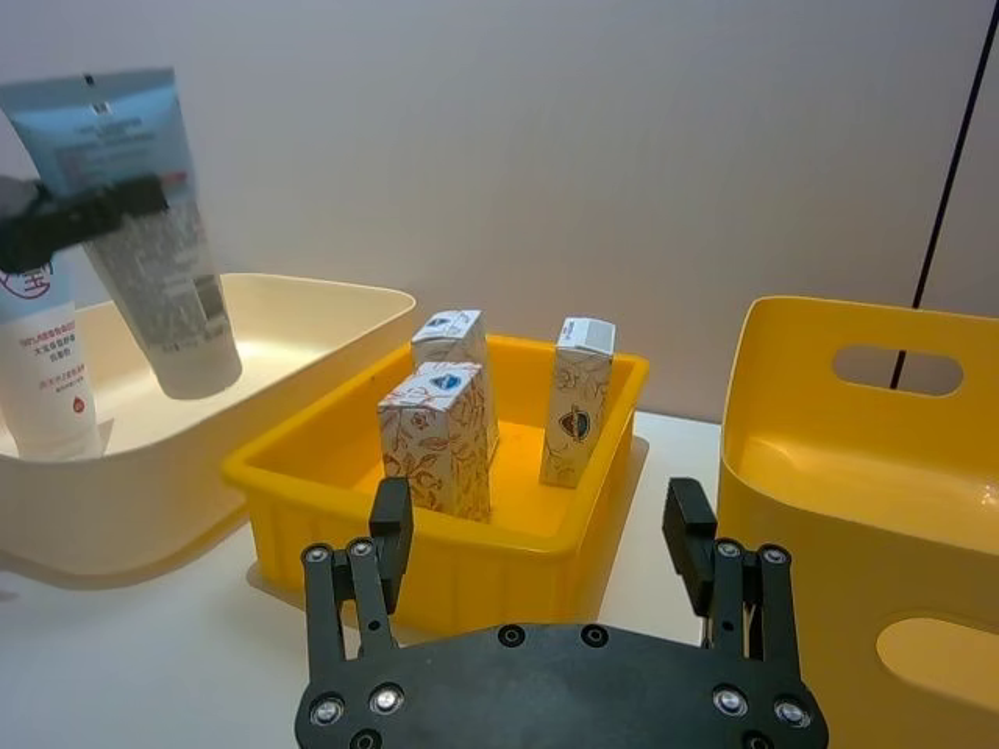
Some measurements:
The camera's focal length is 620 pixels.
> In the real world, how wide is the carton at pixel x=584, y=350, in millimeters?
approximately 34 millimeters
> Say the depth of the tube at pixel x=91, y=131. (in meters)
approximately 0.283 meters
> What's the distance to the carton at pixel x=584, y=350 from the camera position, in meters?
approximately 0.370 meters
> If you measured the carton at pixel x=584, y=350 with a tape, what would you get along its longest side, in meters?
approximately 0.111 meters
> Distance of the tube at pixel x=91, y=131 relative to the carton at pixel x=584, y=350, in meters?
approximately 0.275 meters
